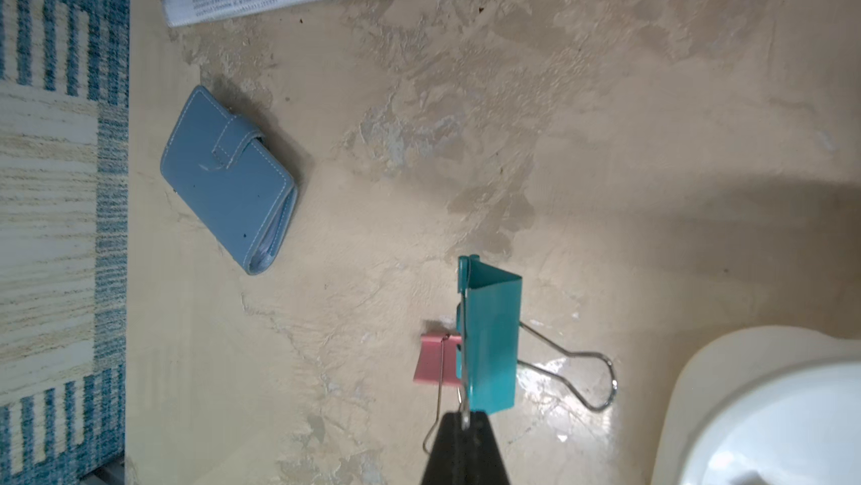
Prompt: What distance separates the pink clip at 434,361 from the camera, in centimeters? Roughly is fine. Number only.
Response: 19

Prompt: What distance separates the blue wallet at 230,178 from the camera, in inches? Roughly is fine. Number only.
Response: 8

